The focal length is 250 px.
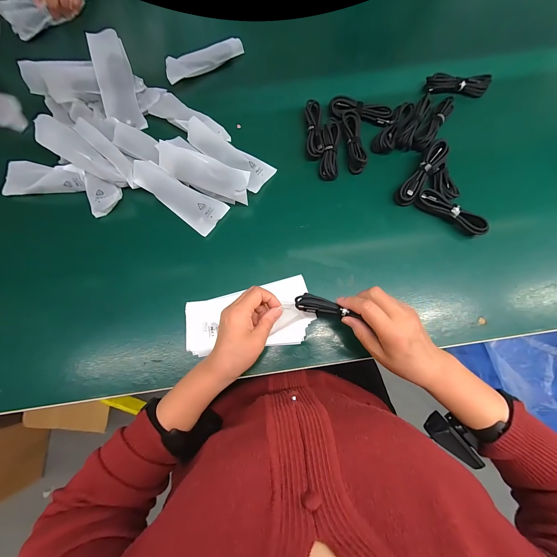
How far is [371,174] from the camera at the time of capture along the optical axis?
0.434 meters

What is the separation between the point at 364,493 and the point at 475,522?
7.2 centimetres

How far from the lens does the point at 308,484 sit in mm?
180

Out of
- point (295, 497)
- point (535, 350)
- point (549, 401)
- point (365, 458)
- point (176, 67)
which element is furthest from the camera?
point (535, 350)

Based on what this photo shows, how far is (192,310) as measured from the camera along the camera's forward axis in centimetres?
37.8

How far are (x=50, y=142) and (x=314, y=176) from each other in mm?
426

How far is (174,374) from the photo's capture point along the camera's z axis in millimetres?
364

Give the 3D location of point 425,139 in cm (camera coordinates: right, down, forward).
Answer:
(24.8, -23.5, 42.6)

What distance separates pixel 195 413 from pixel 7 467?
50.67 inches

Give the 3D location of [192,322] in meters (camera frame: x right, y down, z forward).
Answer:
(-0.128, 0.064, 0.374)

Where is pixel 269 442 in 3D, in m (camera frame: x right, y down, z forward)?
(-0.007, 0.131, 0.203)

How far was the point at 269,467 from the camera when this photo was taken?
18.8cm

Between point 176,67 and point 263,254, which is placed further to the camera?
point 176,67

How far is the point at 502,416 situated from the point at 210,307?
1.249ft

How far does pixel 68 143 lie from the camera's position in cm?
40.8

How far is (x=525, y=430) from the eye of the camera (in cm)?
27.1

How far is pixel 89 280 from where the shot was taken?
798 millimetres

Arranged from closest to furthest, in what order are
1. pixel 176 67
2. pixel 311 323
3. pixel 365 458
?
pixel 365 458 < pixel 311 323 < pixel 176 67

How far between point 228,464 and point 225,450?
0.051ft

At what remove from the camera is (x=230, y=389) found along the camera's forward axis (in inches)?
14.49

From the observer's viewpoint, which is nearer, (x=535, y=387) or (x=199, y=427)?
(x=199, y=427)

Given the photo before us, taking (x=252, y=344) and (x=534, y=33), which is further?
(x=534, y=33)
